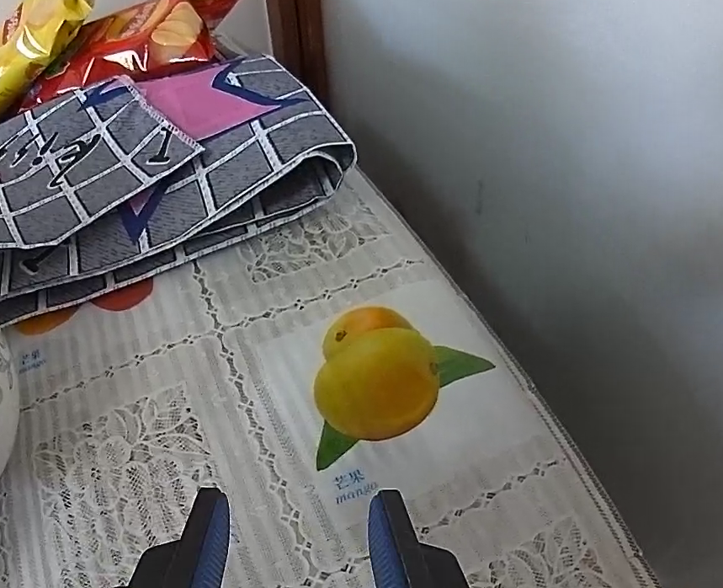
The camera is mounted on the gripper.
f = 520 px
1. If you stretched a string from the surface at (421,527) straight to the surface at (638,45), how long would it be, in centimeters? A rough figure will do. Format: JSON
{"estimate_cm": 26}
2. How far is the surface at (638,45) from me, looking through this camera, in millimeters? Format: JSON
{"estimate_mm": 227}
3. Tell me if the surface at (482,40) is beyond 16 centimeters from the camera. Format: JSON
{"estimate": true}
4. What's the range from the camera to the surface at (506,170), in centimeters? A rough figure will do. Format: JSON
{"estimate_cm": 38}
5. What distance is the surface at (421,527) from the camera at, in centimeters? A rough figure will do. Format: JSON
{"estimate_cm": 17}
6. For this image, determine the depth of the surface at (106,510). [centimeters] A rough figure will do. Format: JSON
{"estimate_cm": 17}
